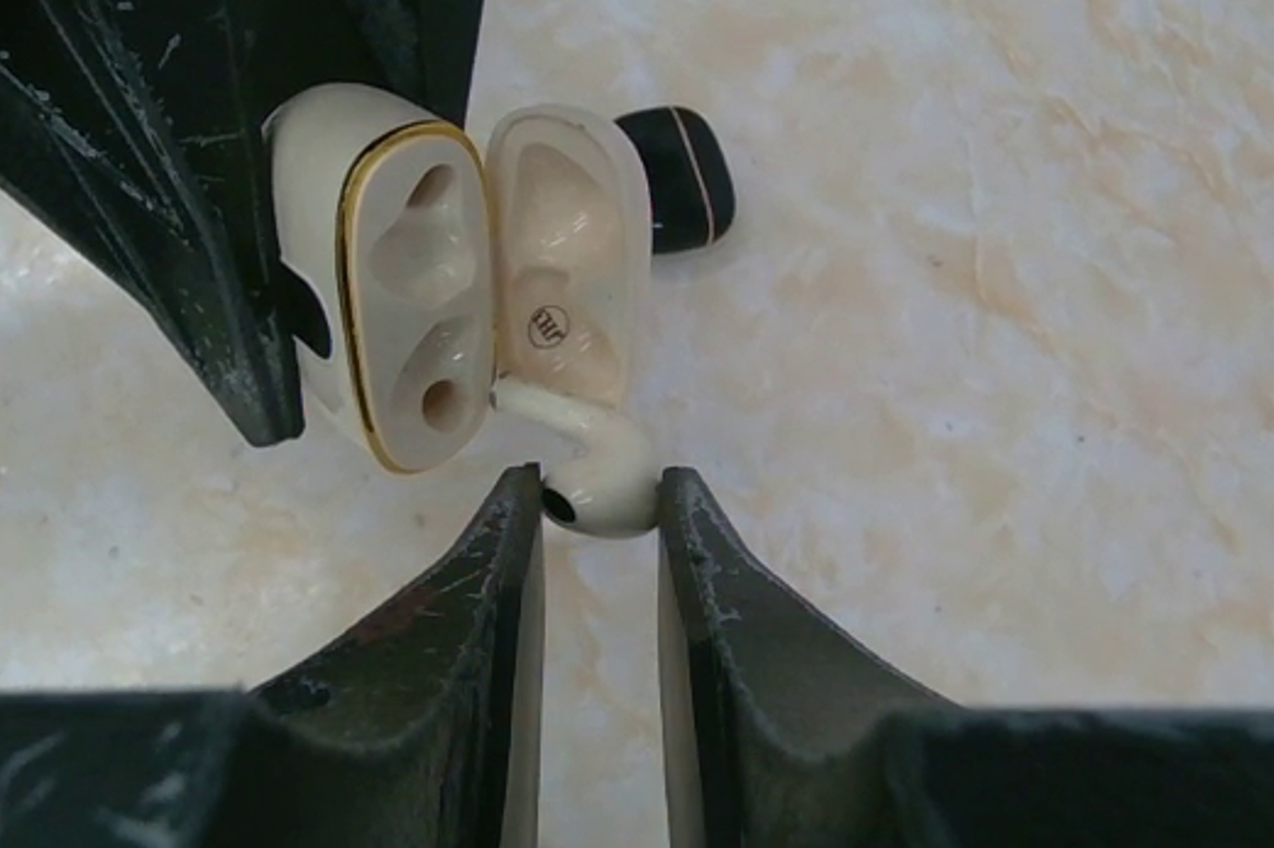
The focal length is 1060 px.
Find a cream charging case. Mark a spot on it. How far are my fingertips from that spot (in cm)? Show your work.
Where the fingertips would meet: at (608, 491), depth ≈ 14.9 cm
Cream charging case: at (465, 252), depth ≈ 13.8 cm
Ahead = object depth - fingertip depth = 13.8 - 14.9 = -1.1 cm
Right of the fingertips ≈ -1.8 cm
Down from the fingertips ≈ -3.2 cm
Straight-line distance = √(ahead² + right² + down²) = √((-1.1)² + (-1.8)² + (-3.2)²) = 3.8 cm
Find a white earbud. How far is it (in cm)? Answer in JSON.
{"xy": [602, 485], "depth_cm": 14.0}
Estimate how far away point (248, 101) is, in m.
0.125
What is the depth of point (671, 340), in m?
0.376
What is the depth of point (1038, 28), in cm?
45.5
